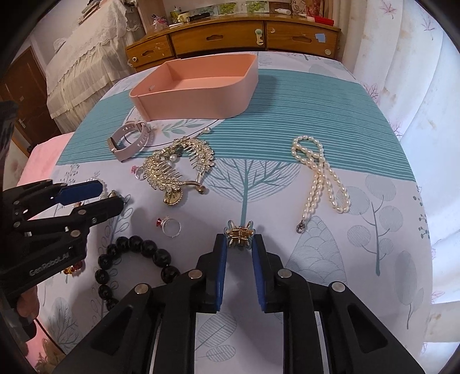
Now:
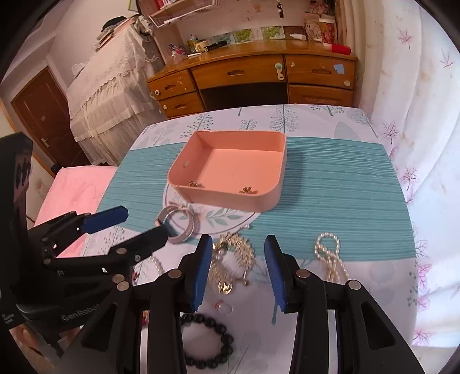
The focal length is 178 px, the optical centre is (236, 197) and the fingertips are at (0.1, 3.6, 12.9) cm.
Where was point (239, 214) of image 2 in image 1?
[200, 123]
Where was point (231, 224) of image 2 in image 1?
[190, 132]
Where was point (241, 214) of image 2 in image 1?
[201, 122]
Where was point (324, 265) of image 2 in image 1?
[306, 167]
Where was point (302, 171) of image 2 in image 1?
[274, 89]
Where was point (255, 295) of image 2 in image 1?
[213, 205]
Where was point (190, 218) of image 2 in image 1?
[144, 131]
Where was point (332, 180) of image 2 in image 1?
[308, 98]
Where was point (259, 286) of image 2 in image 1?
[218, 194]
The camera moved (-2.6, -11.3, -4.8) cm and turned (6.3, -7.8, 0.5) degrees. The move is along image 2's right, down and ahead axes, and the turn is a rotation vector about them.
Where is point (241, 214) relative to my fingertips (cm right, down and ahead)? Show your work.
Same point in image 1: (201, 122)
Lens distortion: too large to triangulate
Estimated depth ≈ 30.4 cm
Right of the camera = (x − centre x) × depth / focal length = (241 − 236) × 30.4 / 178 = 0.9 cm
Down from the camera = (y − centre y) × depth / focal length = (214 − 197) × 30.4 / 178 = 2.9 cm
Offset = (right, down, depth) − fingertips = (0.9, 2.9, 30.4) − (0.1, 3.6, 12.9) = (0.8, -0.7, 17.5) cm
Between the fingers? no
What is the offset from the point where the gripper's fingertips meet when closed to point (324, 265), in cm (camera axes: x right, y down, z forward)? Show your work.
Same point in image 1: (306, 167)
Lens distortion: too large to triangulate
Estimated depth ≈ 22.5 cm
Right of the camera ≈ 13.0 cm
Down from the camera ≈ 10.0 cm
Offset = (right, down, depth) − fingertips = (13.0, 10.0, 22.5) − (0.1, 3.6, 12.9) = (12.9, 6.4, 9.6) cm
Between the fingers? no
